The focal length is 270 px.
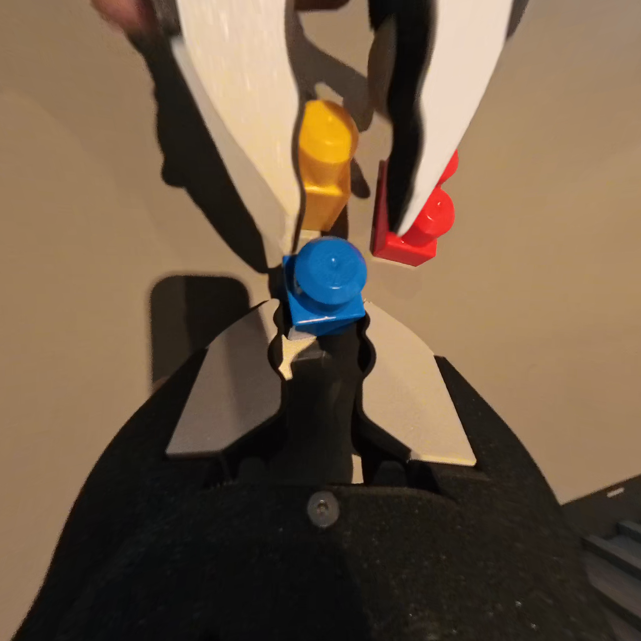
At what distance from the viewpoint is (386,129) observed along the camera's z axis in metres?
0.180

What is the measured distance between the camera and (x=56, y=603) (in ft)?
0.136

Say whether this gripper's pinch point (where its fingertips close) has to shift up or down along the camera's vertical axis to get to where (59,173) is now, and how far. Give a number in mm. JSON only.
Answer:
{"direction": "up", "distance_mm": 64}

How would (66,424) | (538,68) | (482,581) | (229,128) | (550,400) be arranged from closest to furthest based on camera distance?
(482,581), (229,128), (66,424), (550,400), (538,68)

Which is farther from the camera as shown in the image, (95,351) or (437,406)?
(95,351)

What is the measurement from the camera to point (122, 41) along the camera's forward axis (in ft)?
0.477

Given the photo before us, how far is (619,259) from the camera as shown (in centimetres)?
21.6

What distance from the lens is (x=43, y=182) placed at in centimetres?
12.9

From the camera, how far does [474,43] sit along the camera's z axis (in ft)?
0.224

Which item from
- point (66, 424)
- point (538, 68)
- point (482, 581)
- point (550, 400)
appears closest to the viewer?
point (482, 581)

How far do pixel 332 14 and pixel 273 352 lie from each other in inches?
9.17

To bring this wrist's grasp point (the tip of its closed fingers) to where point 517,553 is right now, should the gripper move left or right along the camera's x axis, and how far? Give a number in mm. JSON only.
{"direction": "right", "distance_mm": 34}

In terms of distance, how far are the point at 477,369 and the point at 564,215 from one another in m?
0.147

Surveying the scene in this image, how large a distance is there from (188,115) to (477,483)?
0.672 feet

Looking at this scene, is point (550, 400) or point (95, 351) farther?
point (550, 400)

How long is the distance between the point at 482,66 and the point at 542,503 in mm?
107

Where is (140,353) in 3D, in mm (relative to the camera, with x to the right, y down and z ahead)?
(-87, 16, 130)

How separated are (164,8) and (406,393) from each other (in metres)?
0.102

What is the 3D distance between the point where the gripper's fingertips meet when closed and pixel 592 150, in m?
0.275

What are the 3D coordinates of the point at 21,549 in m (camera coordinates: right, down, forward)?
(-0.123, 0.094, 0.111)

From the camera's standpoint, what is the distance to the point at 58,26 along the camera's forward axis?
139mm

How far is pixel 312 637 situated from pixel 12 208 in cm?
19.2

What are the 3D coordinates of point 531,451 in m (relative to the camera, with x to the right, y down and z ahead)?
(0.137, 0.085, 0.175)

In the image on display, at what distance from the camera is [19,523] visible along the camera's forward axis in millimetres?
112

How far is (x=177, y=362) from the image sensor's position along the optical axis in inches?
5.23

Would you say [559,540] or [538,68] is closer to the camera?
[559,540]

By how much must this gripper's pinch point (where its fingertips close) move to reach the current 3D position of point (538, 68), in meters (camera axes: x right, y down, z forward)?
(0.179, -0.199, 0.077)
